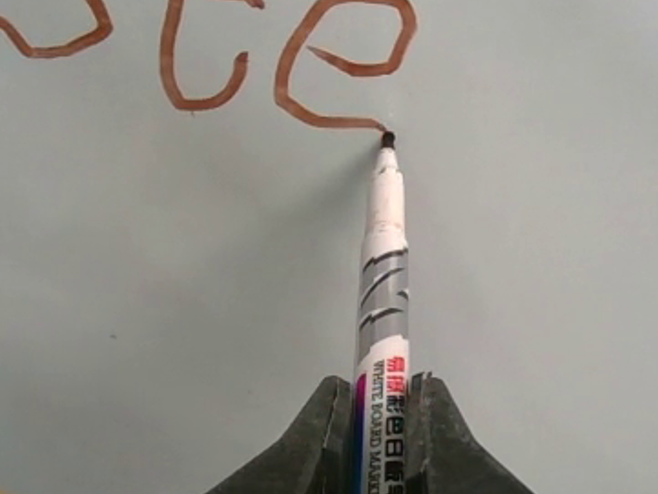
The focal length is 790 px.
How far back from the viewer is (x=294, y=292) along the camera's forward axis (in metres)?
0.236

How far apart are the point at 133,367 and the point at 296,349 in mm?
53

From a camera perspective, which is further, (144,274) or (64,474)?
(64,474)

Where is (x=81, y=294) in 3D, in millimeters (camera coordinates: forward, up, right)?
(240, -14, -71)

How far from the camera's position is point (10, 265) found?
0.234 metres

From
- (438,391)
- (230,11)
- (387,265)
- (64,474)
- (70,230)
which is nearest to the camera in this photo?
(438,391)

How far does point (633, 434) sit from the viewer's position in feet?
0.900

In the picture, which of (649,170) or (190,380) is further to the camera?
(190,380)

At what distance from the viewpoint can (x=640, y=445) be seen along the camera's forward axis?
0.912ft

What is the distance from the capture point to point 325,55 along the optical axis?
18.8cm

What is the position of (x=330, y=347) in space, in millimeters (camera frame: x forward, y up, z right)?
(251, -32, 1)

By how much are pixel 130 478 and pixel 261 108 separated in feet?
0.547

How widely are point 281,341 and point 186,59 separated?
0.312 ft

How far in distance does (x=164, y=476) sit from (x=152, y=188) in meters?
0.132

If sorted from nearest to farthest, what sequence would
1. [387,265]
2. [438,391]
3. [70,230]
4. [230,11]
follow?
[438,391] → [387,265] → [230,11] → [70,230]

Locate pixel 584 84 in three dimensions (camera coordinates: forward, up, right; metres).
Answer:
(0.186, 0.039, 0.061)

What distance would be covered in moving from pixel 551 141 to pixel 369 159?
0.153 ft

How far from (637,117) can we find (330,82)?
0.076 m

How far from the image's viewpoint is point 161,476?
0.300 metres

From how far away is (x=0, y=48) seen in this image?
0.195 m

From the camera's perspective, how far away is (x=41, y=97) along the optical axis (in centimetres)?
20.2

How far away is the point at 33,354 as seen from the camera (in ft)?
0.838
